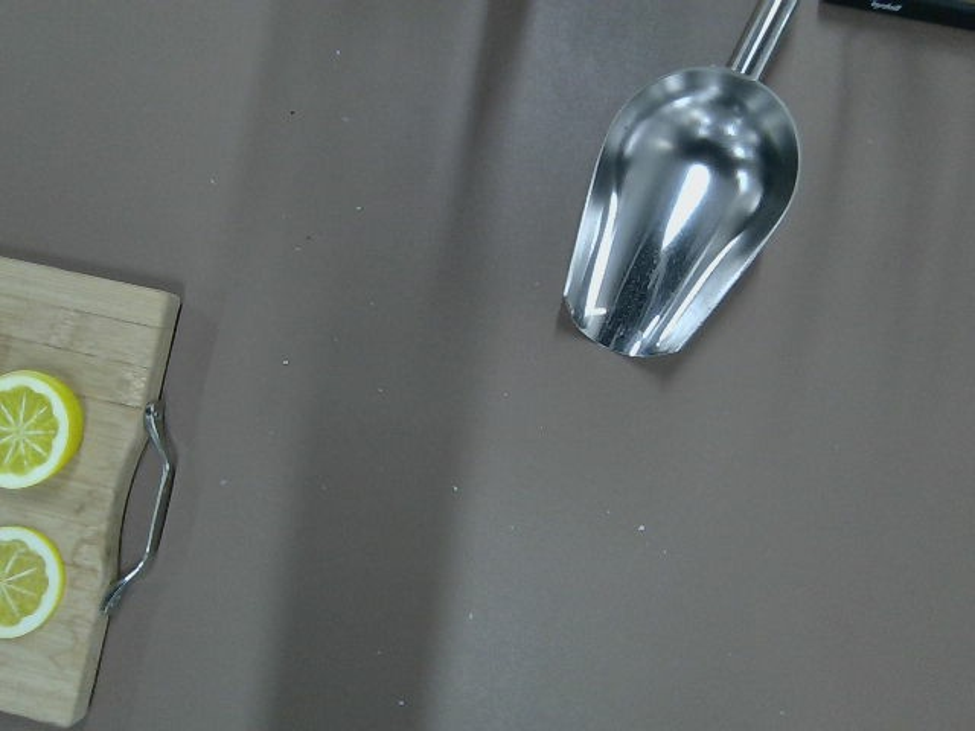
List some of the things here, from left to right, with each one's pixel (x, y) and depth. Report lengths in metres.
1. yellow lemon slice: [32, 577]; 0.372 m
2. yellow lemon slice: [41, 419]; 0.365 m
3. wooden cutting board: [107, 340]; 0.382 m
4. metal scoop: [692, 177]; 0.361 m

